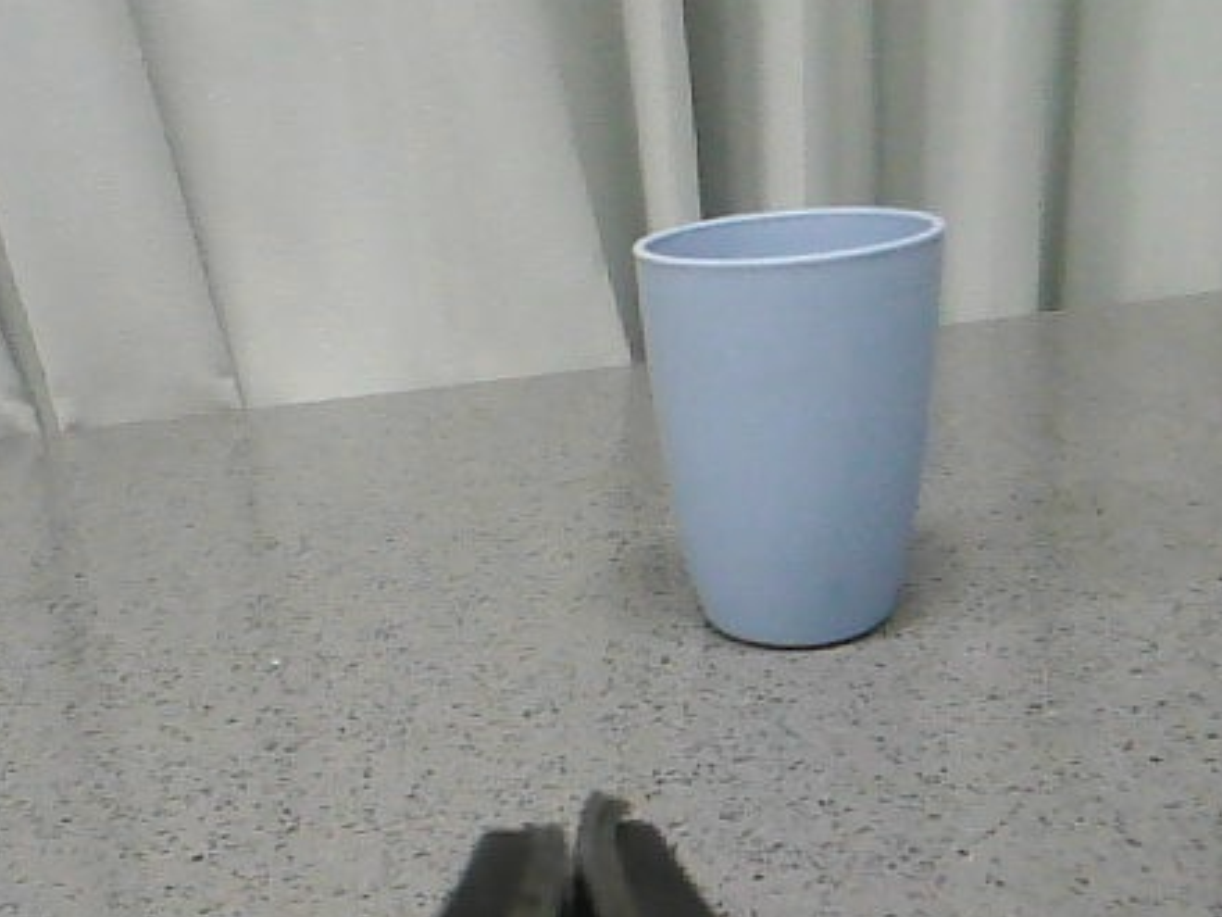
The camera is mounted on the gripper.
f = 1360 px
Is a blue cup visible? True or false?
true
